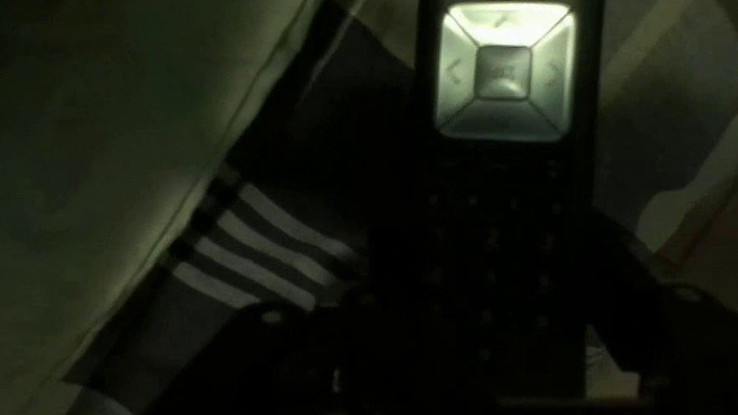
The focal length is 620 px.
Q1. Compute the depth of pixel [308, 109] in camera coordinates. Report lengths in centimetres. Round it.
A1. 18 centimetres

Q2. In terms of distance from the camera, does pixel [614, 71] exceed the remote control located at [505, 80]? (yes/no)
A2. Yes

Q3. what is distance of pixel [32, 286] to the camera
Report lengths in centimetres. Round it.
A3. 15 centimetres

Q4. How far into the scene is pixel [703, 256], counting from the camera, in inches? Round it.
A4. 34 inches

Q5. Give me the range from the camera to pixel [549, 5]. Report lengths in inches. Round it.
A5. 5 inches

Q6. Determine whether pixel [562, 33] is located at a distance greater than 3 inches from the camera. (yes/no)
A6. Yes

